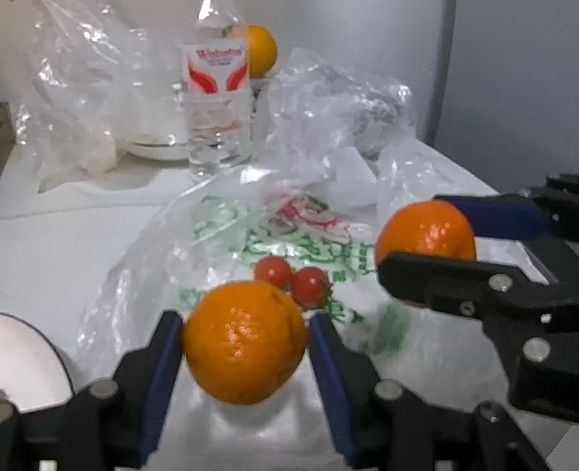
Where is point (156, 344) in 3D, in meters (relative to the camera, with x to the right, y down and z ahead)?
(-0.037, 0.031, 0.094)

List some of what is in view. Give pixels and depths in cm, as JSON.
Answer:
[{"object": "orange", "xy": [244, 341], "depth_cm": 10.3}]

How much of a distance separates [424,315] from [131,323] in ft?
0.636

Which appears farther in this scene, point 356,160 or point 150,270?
point 356,160

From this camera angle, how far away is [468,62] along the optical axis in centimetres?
54.2

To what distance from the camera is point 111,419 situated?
6.5cm

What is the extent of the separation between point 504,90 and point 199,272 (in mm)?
571

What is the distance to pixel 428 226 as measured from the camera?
5.11 inches

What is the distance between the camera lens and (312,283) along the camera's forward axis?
241mm

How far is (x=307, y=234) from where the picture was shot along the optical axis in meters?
0.301

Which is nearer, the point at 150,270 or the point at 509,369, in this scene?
the point at 509,369

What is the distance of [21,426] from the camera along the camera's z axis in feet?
0.183

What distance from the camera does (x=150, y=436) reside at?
0.068 m

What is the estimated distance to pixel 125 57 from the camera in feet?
0.884

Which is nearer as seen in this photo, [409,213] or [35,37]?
[409,213]

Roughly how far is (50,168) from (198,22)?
0.803 ft

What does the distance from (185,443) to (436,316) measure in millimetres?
185

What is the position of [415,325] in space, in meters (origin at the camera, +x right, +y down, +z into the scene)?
(0.090, 0.062, 0.236)
